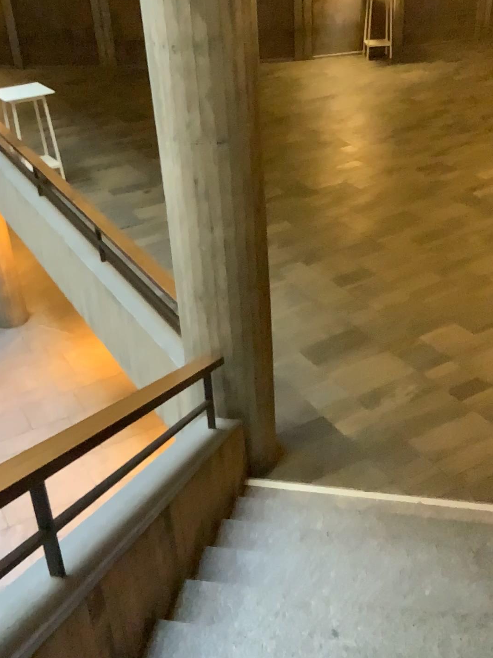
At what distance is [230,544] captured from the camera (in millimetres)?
3583

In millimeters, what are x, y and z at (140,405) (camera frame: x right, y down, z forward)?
(-392, 283, 2757)

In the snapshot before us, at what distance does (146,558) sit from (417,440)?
8.80 feet

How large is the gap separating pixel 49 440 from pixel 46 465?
0.09m

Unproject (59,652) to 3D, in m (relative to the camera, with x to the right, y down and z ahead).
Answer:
(-0.51, 0.88, 2.06)

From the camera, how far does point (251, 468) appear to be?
458 centimetres

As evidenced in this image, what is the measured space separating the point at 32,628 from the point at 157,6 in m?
2.56

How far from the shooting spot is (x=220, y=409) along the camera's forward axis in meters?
4.31

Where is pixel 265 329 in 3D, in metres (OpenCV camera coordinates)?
(0.11, 0.00, 4.28)

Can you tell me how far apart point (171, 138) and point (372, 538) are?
219cm

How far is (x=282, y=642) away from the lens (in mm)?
2742

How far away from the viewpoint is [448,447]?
16.1 feet

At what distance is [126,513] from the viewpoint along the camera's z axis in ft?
8.98

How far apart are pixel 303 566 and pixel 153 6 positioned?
2.57 metres

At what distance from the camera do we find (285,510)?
405cm

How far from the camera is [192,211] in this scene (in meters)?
3.75

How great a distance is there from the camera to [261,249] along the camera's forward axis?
4.07 m

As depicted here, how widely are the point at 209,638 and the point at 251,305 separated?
74.0 inches
